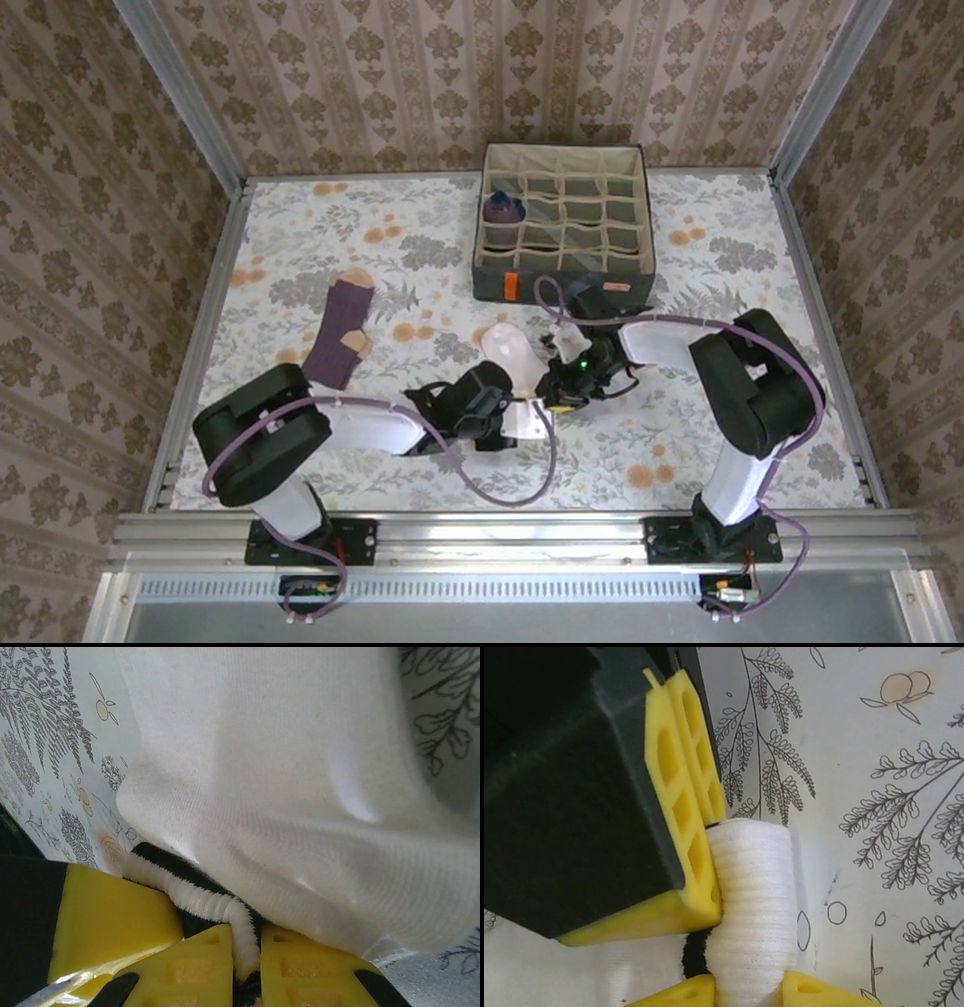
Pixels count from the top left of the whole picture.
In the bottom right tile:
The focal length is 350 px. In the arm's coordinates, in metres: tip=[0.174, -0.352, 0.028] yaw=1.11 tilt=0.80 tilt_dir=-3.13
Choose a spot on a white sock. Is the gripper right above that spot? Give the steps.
White sock: pixel (755, 889)
Spot straight below the gripper: (747, 990)
Offset right in the image ≈ 0.008 m
Offset up in the image ≈ 0.025 m
Image right, in the arm's axes = (cos(yaw), sin(yaw)) = (cos(1.11), sin(1.11)) = (0.445, 0.896)
Image up, in the arm's axes = (-sin(yaw), cos(yaw)) = (-0.896, 0.445)
Move = offset right · image right + offset up · image up = 0.008 · (0.445, 0.896) + 0.025 · (-0.896, 0.445) = (-0.019, 0.018) m
Goal = tip + move = (0.174, -0.352) + (-0.019, 0.018) = (0.155, -0.334) m
Length of the move = √((-0.019)² + 0.018²) = 0.026 m
Lined up (within 0.02 m)? 0.026 ≥ 0.02, so no
